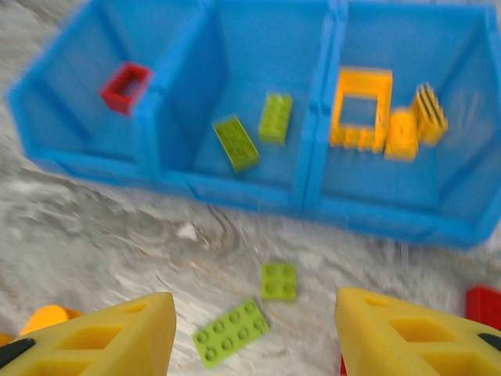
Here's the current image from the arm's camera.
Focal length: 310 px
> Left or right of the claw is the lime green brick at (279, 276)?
Right.
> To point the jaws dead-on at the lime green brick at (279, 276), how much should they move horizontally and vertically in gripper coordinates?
Right: 0.02 metres / down: 0.12 metres.
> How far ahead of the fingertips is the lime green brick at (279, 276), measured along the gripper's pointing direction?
0.15 metres.
